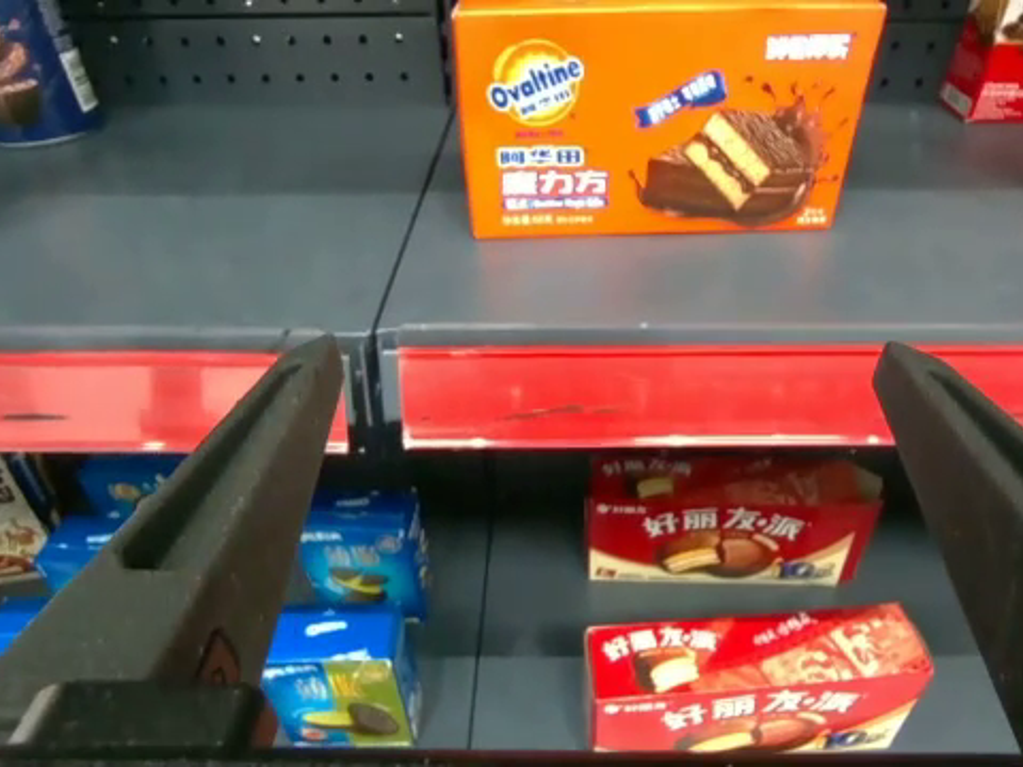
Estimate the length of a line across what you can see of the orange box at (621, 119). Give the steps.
True span: about 18.8 cm
Edges: (461, 119), (857, 119)
Span in the image = 857 - 461 = 396 px
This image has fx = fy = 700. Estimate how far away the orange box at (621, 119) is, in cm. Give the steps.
Depth = focal length * true span / span in the image = 700 * 18.8 / 396 = 33.2 cm
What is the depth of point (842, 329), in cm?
29.5
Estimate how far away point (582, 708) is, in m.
0.61
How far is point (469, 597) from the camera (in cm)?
69.1
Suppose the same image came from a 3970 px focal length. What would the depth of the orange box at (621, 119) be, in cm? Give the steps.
Depth = focal length * true span / span in the image = 3970 * 18.8 / 396 = 188.5 cm
